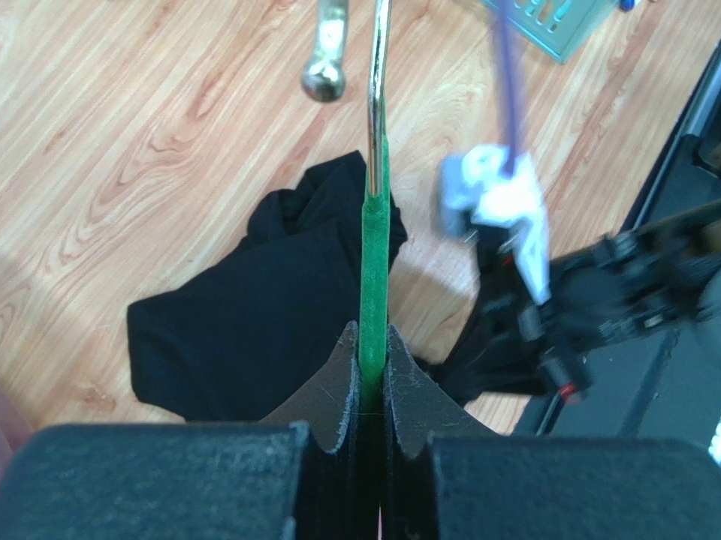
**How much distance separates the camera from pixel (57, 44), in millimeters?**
430 millimeters.

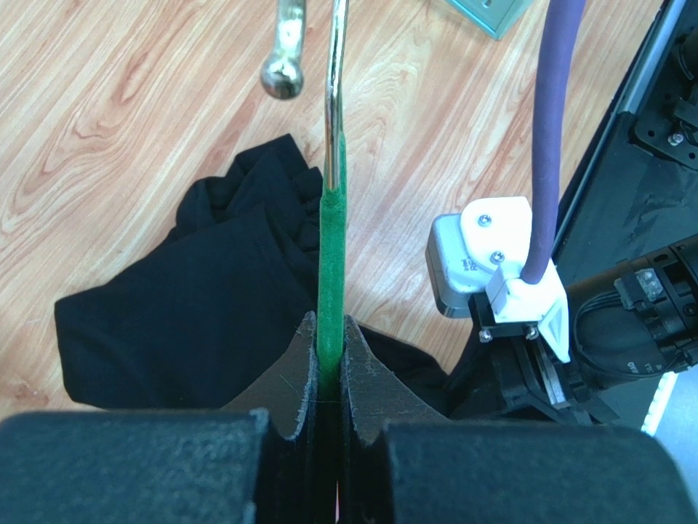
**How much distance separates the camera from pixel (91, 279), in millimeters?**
359 millimeters.

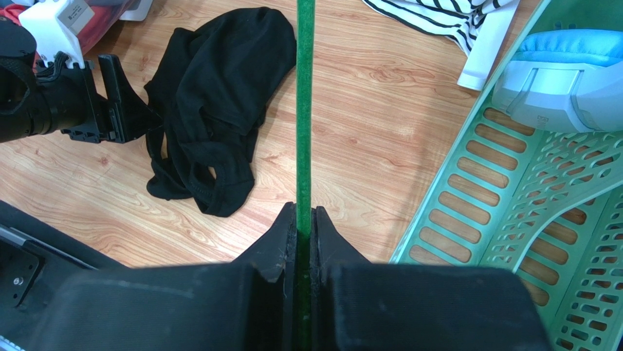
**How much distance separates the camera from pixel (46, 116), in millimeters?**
307 millimeters.

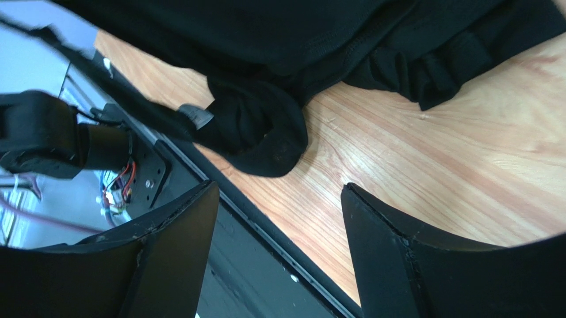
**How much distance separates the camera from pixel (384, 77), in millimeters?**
194 millimeters.

